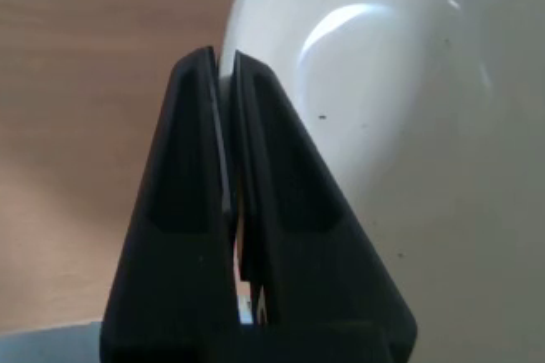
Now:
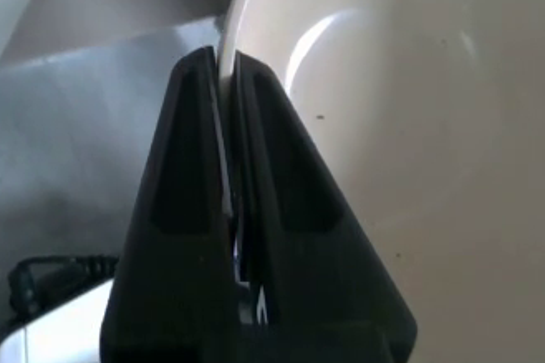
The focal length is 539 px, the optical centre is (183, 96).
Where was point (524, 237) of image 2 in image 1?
out of view
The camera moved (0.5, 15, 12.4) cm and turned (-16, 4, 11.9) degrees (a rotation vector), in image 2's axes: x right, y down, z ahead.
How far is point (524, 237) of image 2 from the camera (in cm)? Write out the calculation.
Match in image 1: out of view, so can't triangulate
Depth ~ 16.3 cm
